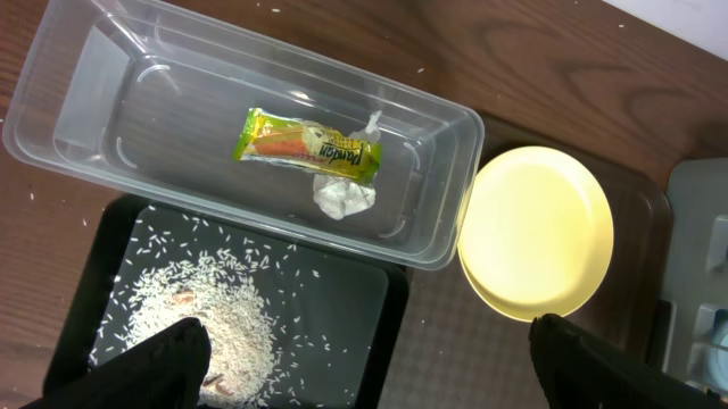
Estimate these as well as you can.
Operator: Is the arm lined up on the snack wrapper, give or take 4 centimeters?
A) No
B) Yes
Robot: A
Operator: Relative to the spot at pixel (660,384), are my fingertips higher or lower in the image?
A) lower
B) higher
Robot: B
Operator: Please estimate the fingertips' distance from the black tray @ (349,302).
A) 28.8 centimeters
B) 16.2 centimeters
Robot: A
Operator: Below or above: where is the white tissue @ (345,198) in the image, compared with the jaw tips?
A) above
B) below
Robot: A
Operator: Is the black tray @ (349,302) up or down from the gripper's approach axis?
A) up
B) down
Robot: B
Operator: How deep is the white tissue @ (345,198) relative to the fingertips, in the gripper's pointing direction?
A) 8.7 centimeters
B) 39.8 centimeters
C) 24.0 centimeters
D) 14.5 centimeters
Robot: C
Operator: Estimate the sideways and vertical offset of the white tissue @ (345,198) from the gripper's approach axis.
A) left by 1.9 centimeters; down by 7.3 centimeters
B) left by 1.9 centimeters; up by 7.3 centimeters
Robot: A
